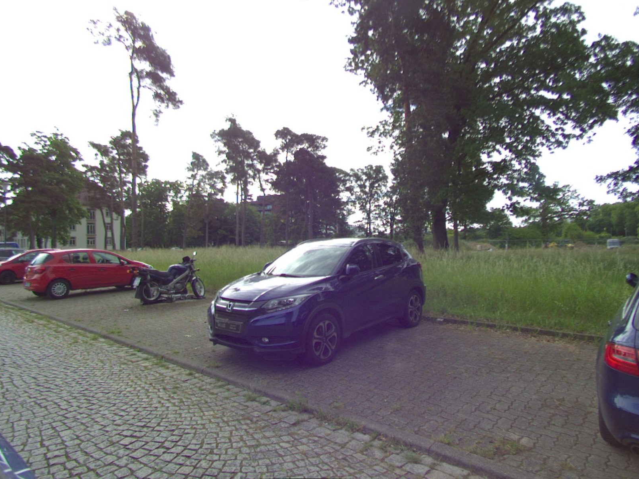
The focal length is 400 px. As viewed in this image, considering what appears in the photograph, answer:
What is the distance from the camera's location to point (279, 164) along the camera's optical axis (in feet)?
217

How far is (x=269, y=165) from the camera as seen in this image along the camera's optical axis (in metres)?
60.7

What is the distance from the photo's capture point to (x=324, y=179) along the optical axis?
57930mm

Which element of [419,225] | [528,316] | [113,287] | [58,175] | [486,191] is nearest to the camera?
[528,316]

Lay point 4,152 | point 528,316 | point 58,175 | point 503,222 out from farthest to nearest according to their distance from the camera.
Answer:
1. point 58,175
2. point 4,152
3. point 503,222
4. point 528,316

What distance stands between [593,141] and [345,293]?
63.7 ft

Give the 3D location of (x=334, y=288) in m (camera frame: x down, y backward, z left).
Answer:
(0.63, -5.29, -0.20)

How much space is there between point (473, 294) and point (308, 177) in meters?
52.4

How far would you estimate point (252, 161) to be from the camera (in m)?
60.0

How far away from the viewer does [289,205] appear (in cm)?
7555

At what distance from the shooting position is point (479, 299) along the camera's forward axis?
8.19 meters

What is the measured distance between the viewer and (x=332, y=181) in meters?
59.4

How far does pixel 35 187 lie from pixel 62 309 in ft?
152

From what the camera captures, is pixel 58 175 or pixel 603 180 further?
pixel 58 175

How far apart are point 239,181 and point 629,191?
1883 inches

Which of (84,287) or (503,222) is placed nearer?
(84,287)

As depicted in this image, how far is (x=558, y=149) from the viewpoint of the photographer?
95.3 ft

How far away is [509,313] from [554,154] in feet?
87.4

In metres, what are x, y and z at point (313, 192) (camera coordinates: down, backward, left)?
(-7.60, -66.91, 1.06)

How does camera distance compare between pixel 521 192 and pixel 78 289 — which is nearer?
pixel 78 289

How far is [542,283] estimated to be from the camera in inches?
320

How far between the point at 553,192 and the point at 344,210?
37575mm

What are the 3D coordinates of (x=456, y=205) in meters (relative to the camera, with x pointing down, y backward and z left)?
(-2.18, -26.63, -9.06)
